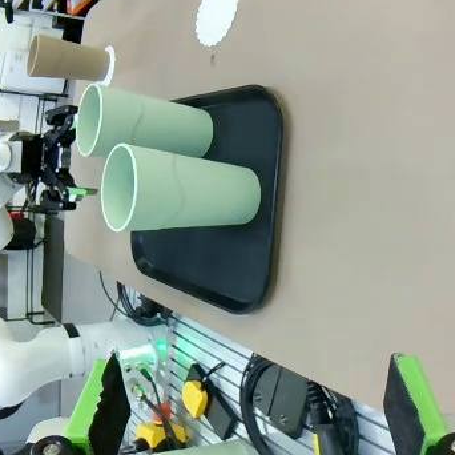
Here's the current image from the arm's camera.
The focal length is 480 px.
Would nudging the camera rightward bring the cup closer to the middle of the view?
A: no
B: yes
=> A: no
Panning which way, right or left, would be a mistake if you want the cup centred in the shot?
A: left
B: right
=> B: right
